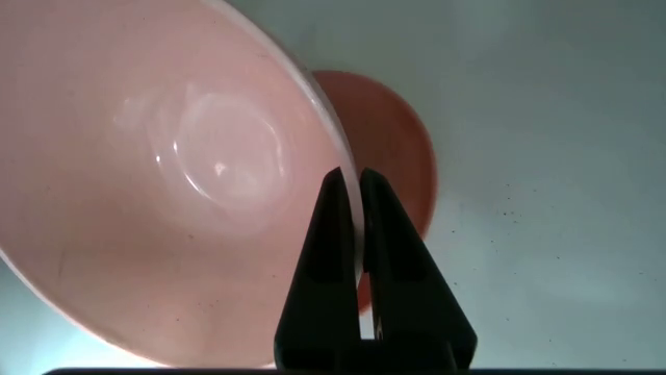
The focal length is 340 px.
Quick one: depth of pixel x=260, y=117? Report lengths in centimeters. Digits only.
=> 14.7
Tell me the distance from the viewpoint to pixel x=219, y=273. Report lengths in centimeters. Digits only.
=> 16.4
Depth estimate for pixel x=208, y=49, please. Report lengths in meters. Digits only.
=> 0.129
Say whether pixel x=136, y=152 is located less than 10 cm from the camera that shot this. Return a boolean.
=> false
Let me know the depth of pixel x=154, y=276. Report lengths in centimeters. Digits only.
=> 15.9
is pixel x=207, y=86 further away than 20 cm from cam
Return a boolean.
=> false
